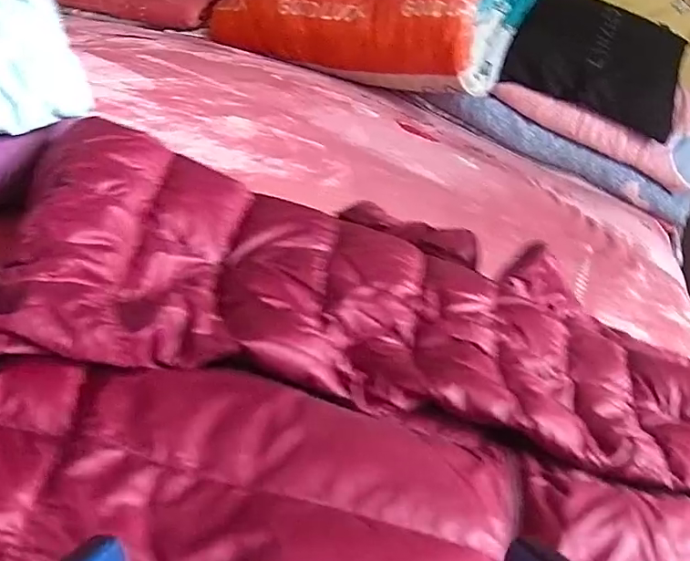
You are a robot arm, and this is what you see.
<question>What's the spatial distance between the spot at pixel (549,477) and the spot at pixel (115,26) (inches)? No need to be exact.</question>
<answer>That's roughly 48 in.</answer>
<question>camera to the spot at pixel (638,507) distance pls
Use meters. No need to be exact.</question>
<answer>0.26 m from the camera.</answer>
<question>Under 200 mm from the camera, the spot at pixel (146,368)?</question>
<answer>no</answer>
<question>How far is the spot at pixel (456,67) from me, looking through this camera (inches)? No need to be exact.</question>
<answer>It's roughly 44 in from the lens.</answer>
